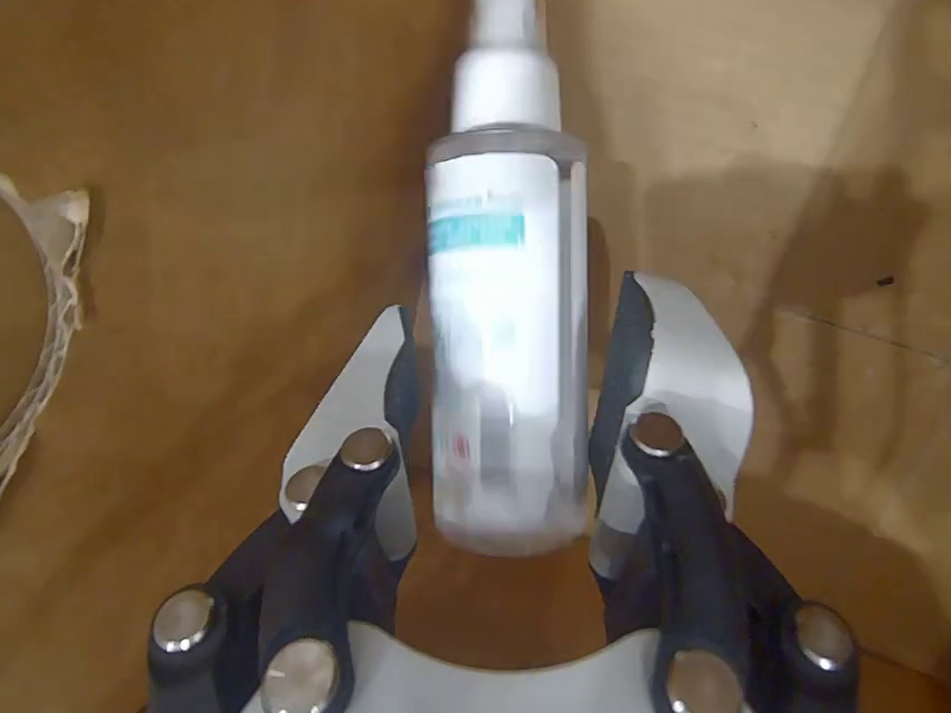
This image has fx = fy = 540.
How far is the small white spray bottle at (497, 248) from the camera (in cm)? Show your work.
Physical size ≈ 3.2 cm
Endpoints: (427, 249), (586, 248)
Size in pixels = √((586 − 427)² + (249 − 248)²) = 159 px
Depth = focal length × physical size ÷ size in pixels = 540 × 3.2 ÷ 159 = 10.9 cm
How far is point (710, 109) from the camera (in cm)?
14.8
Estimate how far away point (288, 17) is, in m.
0.096
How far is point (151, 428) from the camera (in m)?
0.098
